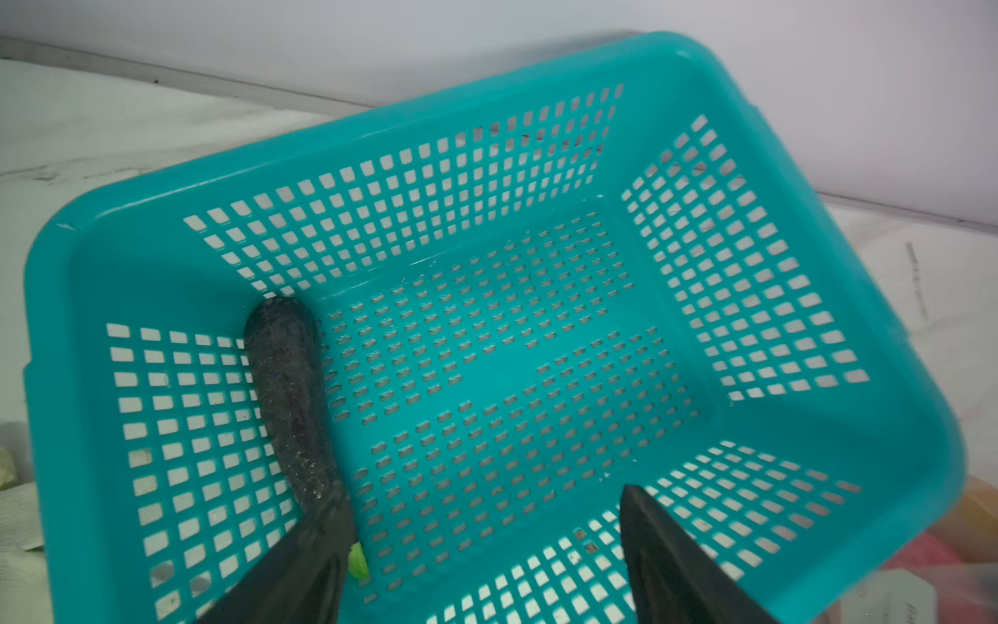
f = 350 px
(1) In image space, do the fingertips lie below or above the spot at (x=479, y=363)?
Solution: In the camera image, the fingertips are below the spot at (x=479, y=363).
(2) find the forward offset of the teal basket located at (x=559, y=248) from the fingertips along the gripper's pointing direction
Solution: 20.6 centimeters forward.
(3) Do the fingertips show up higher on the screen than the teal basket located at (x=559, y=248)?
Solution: No.
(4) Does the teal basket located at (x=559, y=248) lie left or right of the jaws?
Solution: From what I can see, right.
